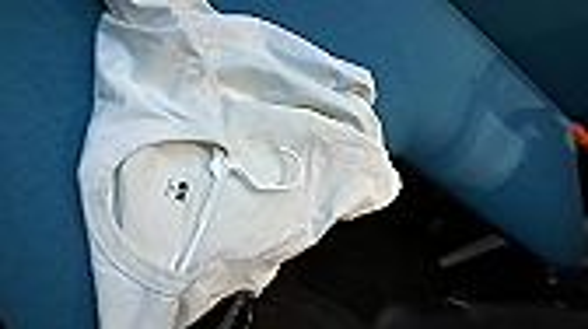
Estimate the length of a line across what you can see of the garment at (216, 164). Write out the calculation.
True size ≈ 41.7 cm
Endpoints: (82, 164), (390, 164)
Size in pixels = 390 − 82 = 308 px
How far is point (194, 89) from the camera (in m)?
0.391
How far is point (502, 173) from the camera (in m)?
0.738
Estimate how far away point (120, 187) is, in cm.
32.7
